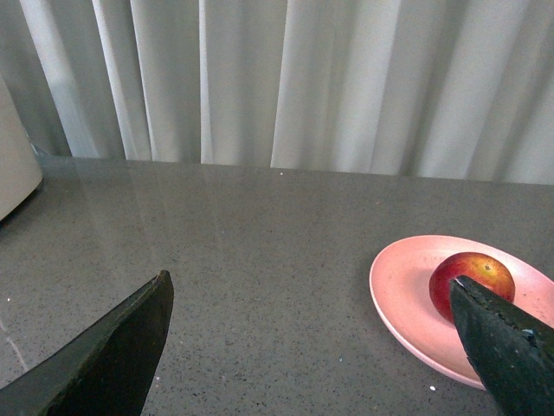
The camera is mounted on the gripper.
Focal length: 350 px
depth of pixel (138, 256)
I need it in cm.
Somewhere near 49 cm.
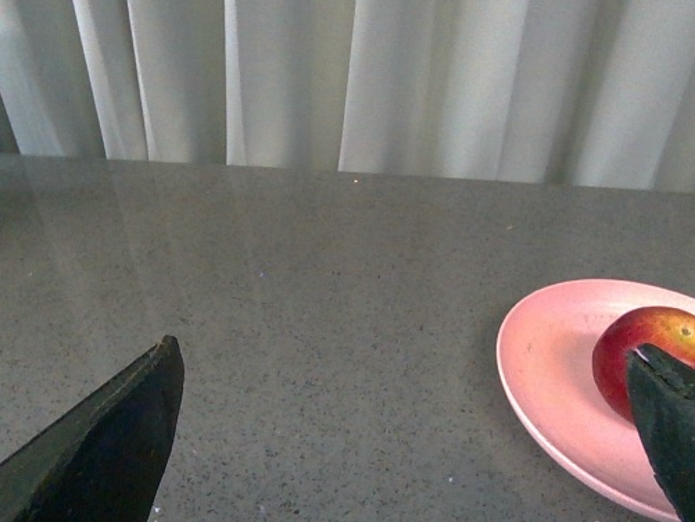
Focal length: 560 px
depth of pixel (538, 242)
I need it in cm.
Somewhere near 59 cm.
